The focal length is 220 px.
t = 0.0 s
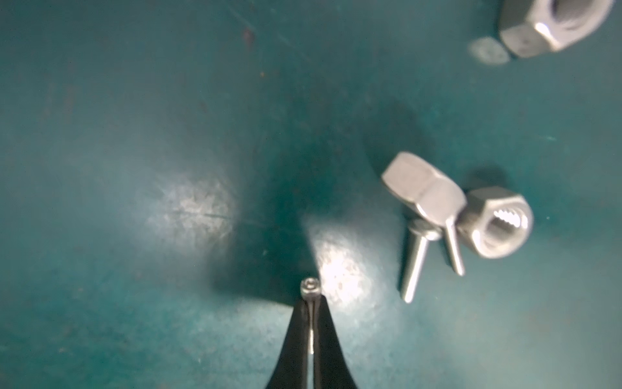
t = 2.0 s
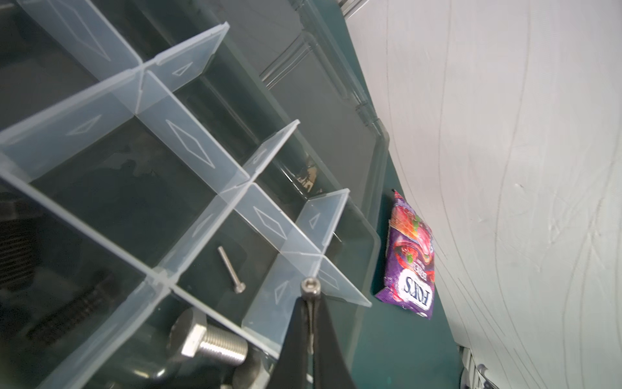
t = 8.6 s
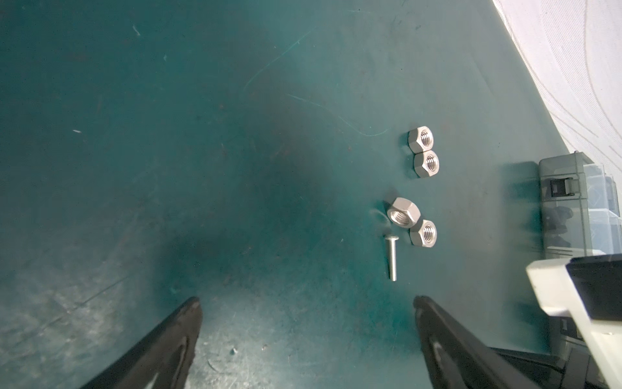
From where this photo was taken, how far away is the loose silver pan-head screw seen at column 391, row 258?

Its depth is about 19 cm.

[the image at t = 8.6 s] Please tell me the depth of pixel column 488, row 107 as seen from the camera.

Around 31 cm.

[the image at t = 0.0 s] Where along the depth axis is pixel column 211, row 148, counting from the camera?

It's roughly 7 cm from the lens.

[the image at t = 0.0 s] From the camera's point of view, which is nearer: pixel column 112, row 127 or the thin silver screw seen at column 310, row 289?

The nearer one is pixel column 112, row 127.

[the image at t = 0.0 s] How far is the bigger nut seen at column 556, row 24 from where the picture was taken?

Looks like 6 cm.

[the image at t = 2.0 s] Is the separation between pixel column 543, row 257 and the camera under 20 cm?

No.

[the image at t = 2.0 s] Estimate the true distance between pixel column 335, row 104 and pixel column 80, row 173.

That's roughly 25 cm.

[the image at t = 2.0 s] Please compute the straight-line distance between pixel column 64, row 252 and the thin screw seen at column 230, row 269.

About 9 cm, straight-line.

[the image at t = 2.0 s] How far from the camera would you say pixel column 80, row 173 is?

The camera is 12 cm from pixel column 80, row 173.

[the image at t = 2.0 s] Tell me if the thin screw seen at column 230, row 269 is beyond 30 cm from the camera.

No.

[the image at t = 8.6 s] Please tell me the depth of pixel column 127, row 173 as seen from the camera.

About 11 cm.

